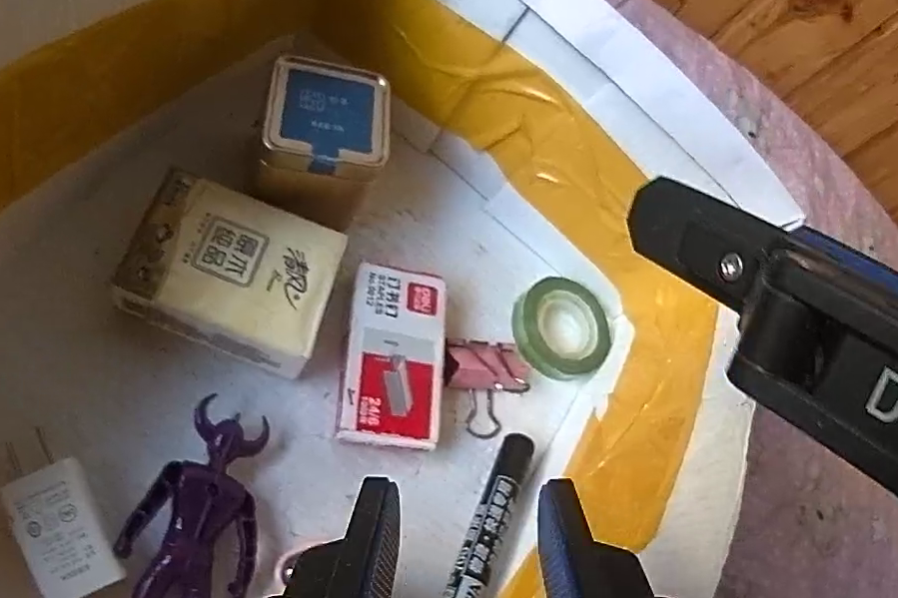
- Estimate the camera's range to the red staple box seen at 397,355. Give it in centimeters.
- Roughly 22.9 centimeters
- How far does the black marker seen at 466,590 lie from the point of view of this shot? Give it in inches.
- Roughly 8.0 inches
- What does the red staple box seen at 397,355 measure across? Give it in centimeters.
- Roughly 3.8 centimeters
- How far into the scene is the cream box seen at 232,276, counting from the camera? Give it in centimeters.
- Roughly 19.9 centimeters
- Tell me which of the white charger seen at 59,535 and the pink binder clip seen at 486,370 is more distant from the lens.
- The pink binder clip
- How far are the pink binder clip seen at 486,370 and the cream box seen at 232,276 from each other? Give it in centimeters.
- Roughly 11.1 centimeters
